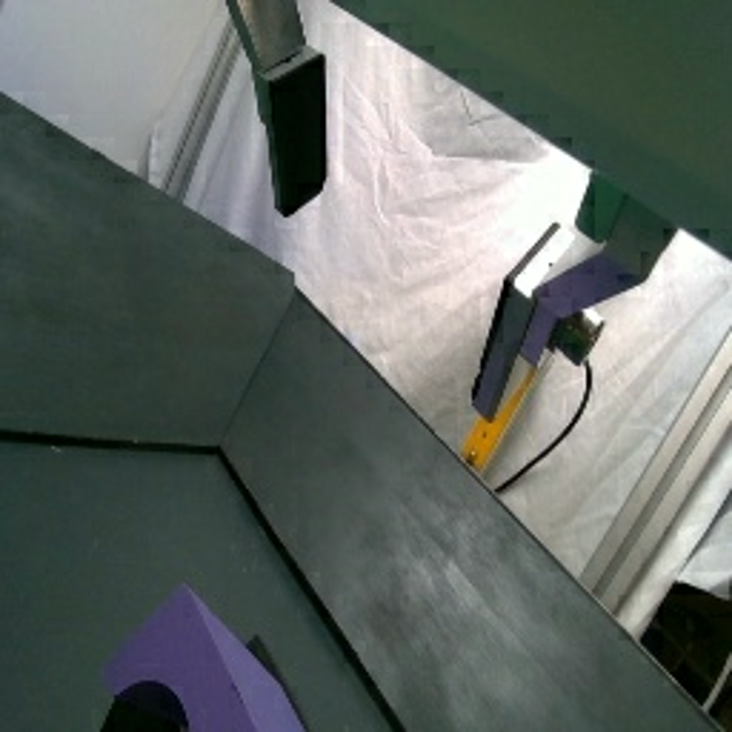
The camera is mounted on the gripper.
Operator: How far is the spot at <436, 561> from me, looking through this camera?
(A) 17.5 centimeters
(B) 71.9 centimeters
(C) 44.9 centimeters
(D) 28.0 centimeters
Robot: C
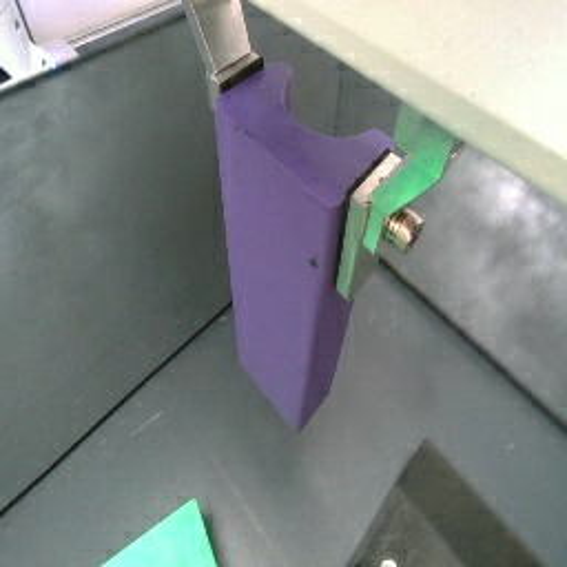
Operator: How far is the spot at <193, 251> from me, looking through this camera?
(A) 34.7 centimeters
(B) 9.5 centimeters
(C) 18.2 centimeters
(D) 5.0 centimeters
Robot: A
